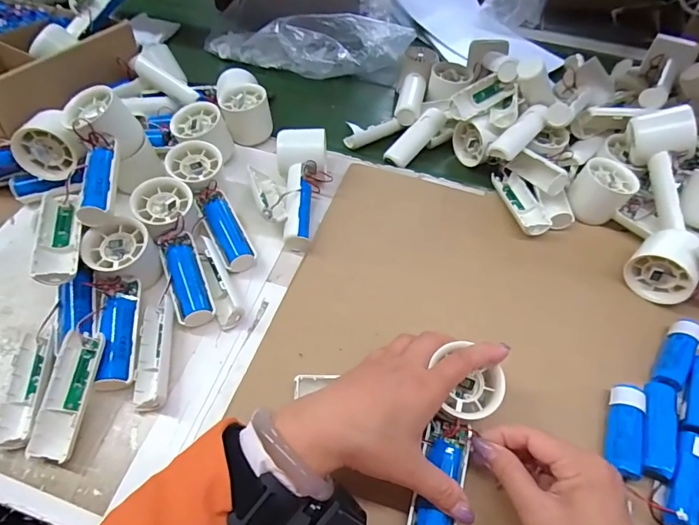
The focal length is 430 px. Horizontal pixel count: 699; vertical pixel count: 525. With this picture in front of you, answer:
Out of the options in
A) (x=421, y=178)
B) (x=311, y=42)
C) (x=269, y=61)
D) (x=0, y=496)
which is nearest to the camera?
(x=0, y=496)

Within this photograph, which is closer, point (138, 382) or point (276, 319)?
point (138, 382)

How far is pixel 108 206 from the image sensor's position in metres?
0.38

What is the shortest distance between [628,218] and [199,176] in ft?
1.51

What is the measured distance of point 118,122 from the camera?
1.424 ft

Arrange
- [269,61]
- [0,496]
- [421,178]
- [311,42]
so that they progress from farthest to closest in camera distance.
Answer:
[269,61] > [311,42] > [421,178] > [0,496]

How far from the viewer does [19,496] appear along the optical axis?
327 mm

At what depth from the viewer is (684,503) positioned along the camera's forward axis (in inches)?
12.21

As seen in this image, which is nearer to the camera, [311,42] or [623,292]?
[623,292]

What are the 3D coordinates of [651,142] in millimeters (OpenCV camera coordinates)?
(327, -129, 470)

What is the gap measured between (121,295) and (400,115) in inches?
15.36

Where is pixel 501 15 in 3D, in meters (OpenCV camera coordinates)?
(0.259, -0.421, 0.741)

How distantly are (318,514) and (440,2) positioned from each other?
0.80 metres

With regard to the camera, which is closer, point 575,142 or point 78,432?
point 78,432

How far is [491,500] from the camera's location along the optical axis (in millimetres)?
321

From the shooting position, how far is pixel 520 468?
0.965 feet

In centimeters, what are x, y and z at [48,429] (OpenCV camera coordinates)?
(-23.2, 12.9, 33.4)

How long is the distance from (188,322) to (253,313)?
0.06 meters

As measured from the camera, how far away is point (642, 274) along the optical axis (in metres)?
0.43

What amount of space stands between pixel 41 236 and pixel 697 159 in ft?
2.29

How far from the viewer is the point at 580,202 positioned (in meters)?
0.48

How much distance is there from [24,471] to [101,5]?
0.56 m

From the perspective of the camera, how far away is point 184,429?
0.35 meters
